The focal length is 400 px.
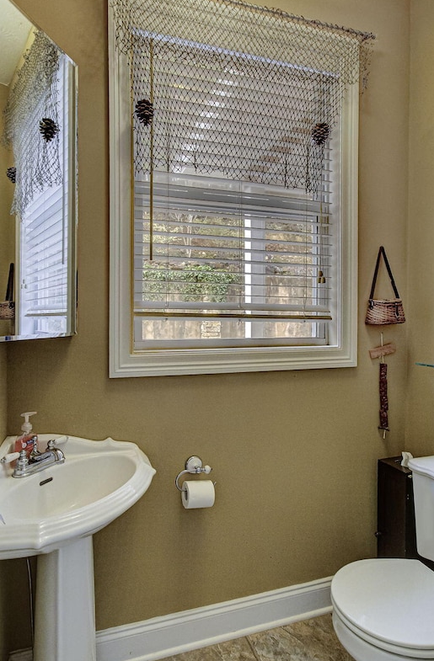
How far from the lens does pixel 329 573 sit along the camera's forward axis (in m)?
1.81

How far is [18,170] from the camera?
47.5 inches

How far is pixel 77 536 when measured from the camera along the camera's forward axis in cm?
102

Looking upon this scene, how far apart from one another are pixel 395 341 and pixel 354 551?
3.25ft

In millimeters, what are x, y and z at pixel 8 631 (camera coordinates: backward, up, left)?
(-1388, -1054, 729)

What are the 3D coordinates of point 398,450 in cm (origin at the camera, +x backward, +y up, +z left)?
(-192, -58, -87)

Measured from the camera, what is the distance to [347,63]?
69.7 inches

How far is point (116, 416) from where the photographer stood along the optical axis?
1506 millimetres

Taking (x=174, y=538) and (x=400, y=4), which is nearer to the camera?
(x=174, y=538)

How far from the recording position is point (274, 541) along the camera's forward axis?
5.66 feet

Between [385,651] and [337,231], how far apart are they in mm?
1512

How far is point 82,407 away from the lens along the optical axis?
57.7 inches

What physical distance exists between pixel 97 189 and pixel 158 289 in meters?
0.42

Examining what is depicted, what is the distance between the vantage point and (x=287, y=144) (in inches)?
68.4

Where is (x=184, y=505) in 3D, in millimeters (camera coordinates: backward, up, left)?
(-1504, -661, 121)

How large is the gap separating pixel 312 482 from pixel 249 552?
398 millimetres

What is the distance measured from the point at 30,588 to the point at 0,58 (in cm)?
169

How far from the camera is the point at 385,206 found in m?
1.87

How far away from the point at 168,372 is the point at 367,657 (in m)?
1.07
